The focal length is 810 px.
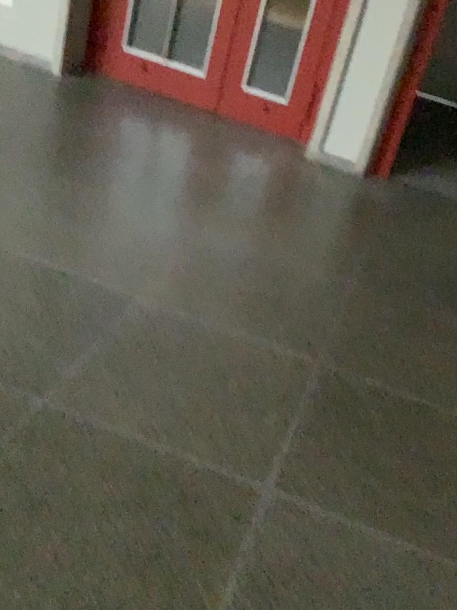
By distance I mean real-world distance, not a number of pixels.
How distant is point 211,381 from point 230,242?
1027mm

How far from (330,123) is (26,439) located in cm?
299

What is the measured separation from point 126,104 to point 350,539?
10.7 ft

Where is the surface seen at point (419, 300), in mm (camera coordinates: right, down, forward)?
(799, -18, 3391)

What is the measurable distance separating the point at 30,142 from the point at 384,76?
6.16 feet

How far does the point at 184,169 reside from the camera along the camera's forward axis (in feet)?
13.3

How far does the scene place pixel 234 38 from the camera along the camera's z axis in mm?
4661

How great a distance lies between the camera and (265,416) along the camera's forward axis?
2.48 m

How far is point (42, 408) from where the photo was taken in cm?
229

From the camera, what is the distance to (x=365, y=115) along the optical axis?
4.38m

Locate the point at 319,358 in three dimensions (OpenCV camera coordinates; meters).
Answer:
(0.31, 0.18, 2.82)

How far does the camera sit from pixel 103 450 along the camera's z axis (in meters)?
2.20

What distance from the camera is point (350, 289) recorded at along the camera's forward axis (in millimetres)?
3337

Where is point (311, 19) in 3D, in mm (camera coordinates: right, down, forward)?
(468, -1607, 4492)

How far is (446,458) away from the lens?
2.51 metres

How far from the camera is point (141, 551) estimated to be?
194 cm
